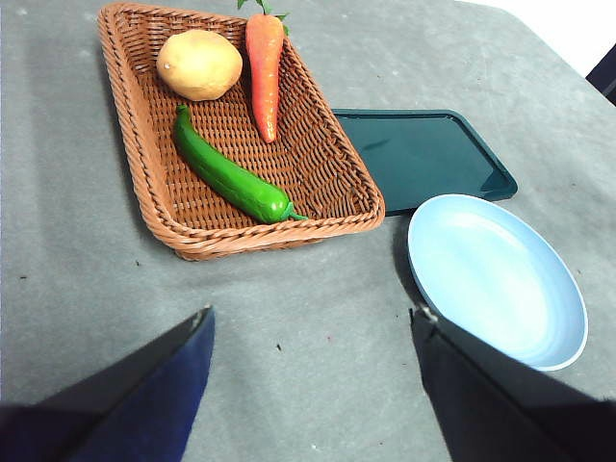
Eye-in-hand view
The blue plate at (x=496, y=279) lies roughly 37 centimetres from the fingertips.
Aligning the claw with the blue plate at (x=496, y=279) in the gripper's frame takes 19 centimetres right and 13 centimetres down.
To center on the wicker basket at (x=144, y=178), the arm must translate left.
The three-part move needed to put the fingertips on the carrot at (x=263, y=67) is 5 centimetres left, 7 centimetres up and 36 centimetres forward.
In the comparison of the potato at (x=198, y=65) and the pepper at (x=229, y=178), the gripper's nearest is the pepper.
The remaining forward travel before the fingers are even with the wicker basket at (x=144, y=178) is 18 centimetres.
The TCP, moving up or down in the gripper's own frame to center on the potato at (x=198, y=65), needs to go 7 centimetres up.
